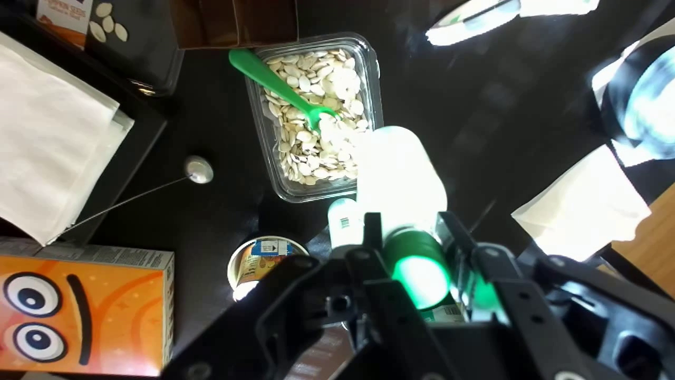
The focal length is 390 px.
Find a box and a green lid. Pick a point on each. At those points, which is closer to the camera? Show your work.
Box: at (87, 294), depth ≈ 53.0 cm
Green lid: at (413, 259), depth ≈ 14.1 cm
Depths: 14.1 < 53.0
Closer: green lid
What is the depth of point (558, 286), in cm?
11.6
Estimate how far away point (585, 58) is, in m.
0.503
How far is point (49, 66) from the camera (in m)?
0.382
